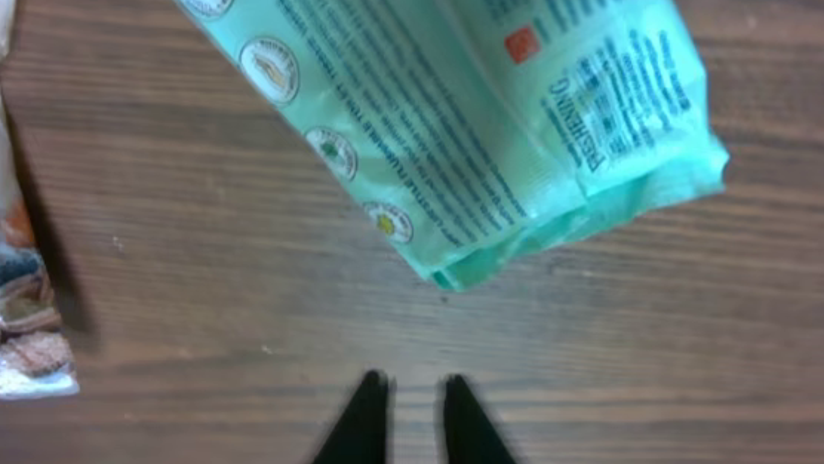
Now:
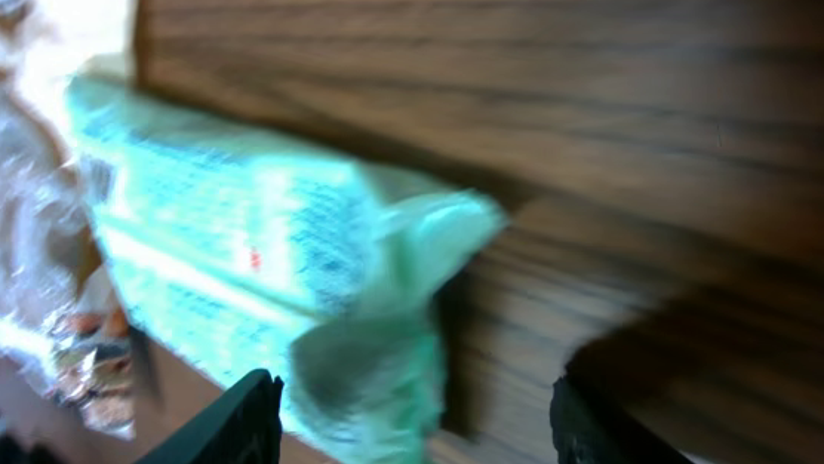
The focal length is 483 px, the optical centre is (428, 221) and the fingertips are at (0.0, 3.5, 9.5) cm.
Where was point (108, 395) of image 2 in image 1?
[27, 334]
